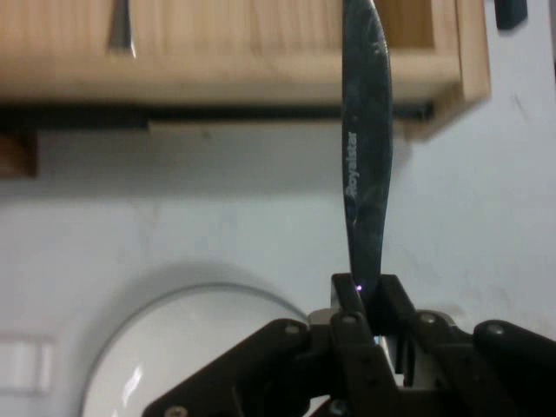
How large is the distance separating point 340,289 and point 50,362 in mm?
274

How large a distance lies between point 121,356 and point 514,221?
29.9 cm

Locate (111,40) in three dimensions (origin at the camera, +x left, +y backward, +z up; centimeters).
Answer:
(12.2, -38.7, 12.3)

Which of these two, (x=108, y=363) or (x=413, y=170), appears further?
(x=413, y=170)

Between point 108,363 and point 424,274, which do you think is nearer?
point 108,363

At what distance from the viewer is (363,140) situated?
0.567 ft

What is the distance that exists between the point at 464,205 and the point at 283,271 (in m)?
0.145

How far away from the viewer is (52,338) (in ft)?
1.191

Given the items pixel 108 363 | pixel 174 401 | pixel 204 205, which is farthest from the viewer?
pixel 204 205

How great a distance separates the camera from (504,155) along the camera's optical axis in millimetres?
405

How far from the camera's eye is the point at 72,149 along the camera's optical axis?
0.382 m

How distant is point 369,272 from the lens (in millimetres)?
178

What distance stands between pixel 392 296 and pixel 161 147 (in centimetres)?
26.8

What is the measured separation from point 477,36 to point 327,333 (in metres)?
0.242

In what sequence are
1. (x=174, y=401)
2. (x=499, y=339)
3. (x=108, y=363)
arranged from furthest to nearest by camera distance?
(x=108, y=363) > (x=499, y=339) > (x=174, y=401)

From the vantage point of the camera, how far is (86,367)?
36.2 cm

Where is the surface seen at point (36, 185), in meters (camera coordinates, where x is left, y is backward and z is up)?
(0.172, -0.377, 0.016)

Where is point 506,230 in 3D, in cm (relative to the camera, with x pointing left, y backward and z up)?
(-17.1, -39.6, -1.7)

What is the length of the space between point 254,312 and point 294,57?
17.8 cm

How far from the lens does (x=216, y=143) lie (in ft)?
1.280

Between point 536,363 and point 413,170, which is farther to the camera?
point 413,170

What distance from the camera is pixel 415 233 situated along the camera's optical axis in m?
0.391

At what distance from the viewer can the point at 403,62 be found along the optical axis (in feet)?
0.982
